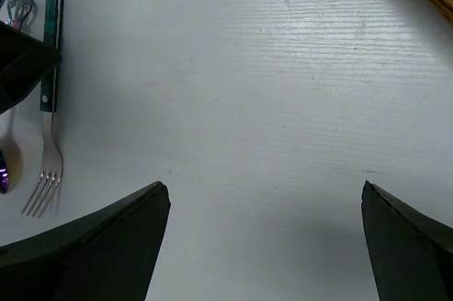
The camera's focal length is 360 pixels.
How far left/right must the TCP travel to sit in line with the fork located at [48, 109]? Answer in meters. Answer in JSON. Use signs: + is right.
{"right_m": -0.210}
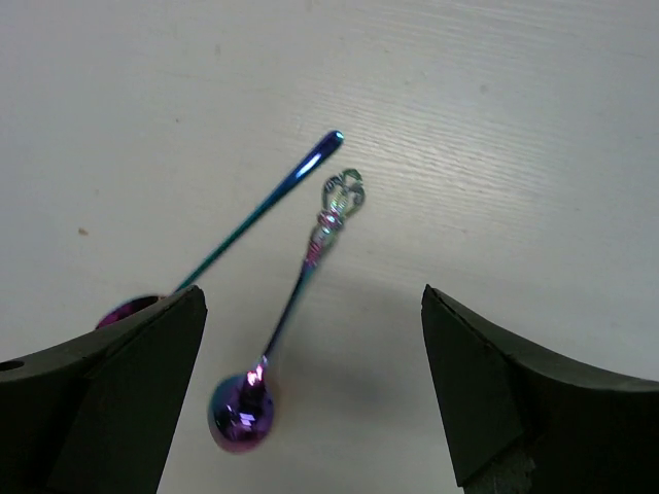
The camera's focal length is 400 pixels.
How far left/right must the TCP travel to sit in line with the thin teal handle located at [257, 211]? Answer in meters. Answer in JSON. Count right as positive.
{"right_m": -0.040}
